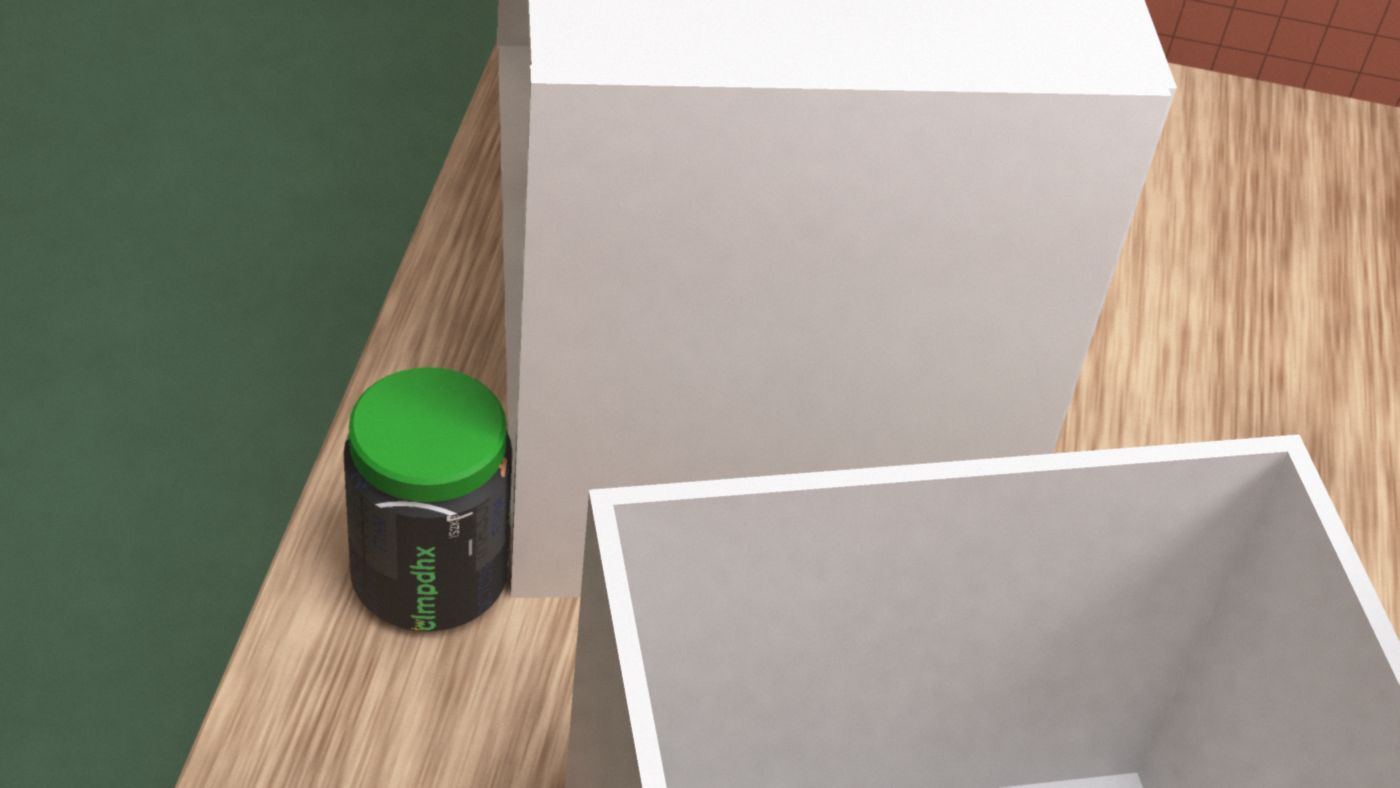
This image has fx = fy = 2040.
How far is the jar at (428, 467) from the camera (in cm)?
92.3
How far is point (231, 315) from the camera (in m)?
1.933
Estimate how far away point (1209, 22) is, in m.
1.217
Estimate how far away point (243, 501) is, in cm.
178.5
